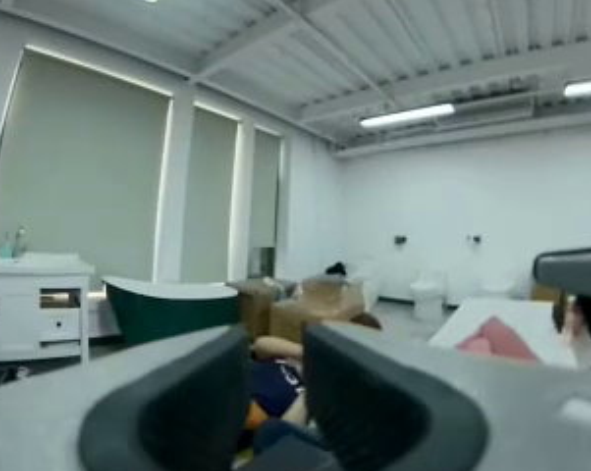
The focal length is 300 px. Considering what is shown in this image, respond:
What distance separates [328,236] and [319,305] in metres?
2.376

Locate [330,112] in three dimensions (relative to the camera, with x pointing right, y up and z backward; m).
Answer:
(0.465, 1.526, -3.499)

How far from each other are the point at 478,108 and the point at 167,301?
4.189 meters

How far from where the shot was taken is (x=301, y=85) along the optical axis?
317.5 centimetres

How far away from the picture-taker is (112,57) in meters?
2.114

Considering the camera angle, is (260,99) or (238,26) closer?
(238,26)

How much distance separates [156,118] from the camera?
2.601 m

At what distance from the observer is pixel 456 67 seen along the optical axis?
8.457 feet

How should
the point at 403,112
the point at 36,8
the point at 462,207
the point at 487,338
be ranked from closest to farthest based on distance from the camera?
1. the point at 487,338
2. the point at 36,8
3. the point at 403,112
4. the point at 462,207

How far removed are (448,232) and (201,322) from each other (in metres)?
3.499

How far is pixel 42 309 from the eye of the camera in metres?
1.544

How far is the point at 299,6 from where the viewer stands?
5.736 feet

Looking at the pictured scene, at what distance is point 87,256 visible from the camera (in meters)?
2.219

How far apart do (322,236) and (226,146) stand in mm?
2159

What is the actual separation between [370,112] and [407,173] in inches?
46.20

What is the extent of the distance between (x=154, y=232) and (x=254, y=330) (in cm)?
133.5

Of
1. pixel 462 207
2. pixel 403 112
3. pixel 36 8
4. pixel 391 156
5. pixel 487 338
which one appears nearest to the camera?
pixel 487 338

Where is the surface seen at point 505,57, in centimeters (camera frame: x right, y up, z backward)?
(210.5, 162.5, -225.7)

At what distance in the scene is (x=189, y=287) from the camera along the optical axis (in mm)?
2661

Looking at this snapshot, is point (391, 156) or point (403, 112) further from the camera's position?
point (391, 156)

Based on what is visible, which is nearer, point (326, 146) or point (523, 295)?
point (523, 295)

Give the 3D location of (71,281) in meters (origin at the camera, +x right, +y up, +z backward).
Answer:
(-1.461, -0.361, -1.676)

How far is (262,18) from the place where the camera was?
1.990 meters
